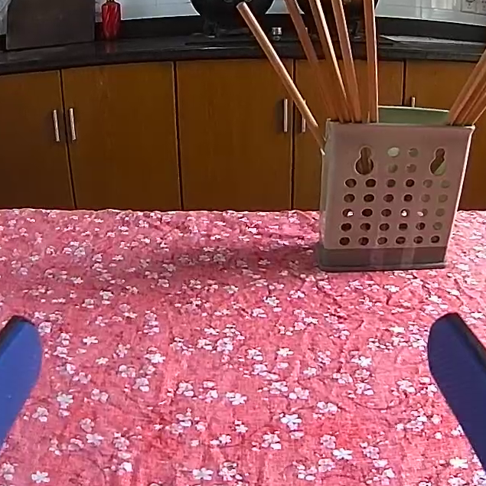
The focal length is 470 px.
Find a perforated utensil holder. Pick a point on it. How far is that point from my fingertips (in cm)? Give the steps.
Where the fingertips would meet: at (235, 314), depth ≈ 13.1 cm
Perforated utensil holder: at (393, 177), depth ≈ 40.4 cm
Forward = object depth - fingertip depth = 40.4 - 13.1 = 27.3 cm
Right of the fingertips ≈ 14.0 cm
Down from the fingertips ≈ -4.8 cm
Distance = √(forward² + right² + down²) = √(27.3² + 14.0² + (-4.8)²) = 31.1 cm
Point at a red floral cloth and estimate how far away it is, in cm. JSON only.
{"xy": [236, 477], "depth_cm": 22.9}
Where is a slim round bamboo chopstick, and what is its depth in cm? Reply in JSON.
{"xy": [308, 49], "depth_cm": 34.5}
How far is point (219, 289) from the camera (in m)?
0.417
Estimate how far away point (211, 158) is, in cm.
159.6
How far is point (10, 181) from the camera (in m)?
1.598
